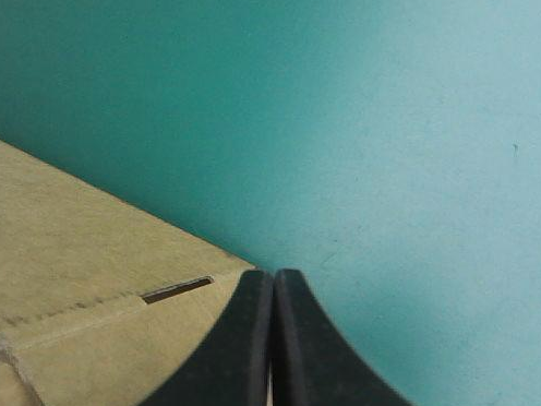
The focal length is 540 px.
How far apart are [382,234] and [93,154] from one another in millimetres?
202

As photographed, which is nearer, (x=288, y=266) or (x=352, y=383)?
(x=352, y=383)

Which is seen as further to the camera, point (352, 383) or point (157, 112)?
point (157, 112)

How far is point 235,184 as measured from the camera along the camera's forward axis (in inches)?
13.62

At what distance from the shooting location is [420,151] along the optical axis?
0.324 m

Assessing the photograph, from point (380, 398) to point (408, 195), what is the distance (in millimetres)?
259

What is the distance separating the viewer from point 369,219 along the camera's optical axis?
1.065ft

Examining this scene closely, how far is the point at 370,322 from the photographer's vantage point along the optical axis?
31.6cm

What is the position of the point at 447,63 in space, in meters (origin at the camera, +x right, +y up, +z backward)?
(0.109, 0.086, -0.329)

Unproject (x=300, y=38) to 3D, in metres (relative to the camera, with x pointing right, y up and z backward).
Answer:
(0.020, 0.109, -0.352)

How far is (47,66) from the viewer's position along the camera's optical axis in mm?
391

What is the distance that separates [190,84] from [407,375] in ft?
0.742

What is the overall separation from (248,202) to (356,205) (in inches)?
2.66

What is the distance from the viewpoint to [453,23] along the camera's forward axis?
33.2 centimetres

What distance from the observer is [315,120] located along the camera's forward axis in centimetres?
34.1

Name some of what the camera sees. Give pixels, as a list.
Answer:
- box (26,226)

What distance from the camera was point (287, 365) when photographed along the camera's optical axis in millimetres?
85
